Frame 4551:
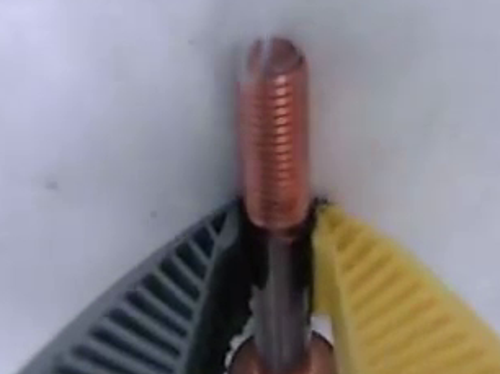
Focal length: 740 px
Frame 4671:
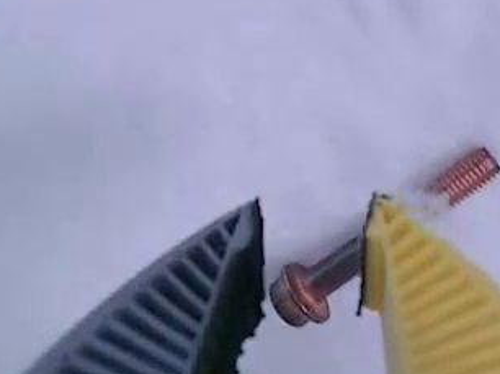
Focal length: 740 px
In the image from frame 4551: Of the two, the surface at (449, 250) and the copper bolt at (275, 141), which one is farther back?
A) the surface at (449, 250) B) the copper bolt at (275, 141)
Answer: A
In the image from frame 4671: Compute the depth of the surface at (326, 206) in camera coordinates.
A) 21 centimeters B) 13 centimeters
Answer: A
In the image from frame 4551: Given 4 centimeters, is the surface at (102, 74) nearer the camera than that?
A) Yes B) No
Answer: B
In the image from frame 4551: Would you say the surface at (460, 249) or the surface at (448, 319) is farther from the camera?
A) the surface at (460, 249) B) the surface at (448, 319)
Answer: A
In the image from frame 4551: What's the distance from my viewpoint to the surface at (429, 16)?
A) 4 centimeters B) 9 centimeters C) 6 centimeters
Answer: B
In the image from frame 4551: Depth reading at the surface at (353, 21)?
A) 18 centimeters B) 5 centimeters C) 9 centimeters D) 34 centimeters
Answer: C
